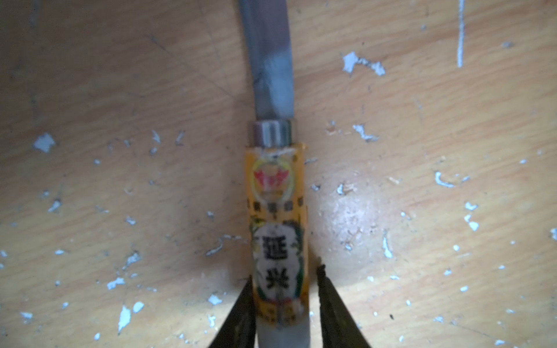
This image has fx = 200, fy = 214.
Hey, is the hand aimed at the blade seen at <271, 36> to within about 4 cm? no
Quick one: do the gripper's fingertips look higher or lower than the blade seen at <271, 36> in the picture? lower
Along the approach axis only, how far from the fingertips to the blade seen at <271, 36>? 0.015 m
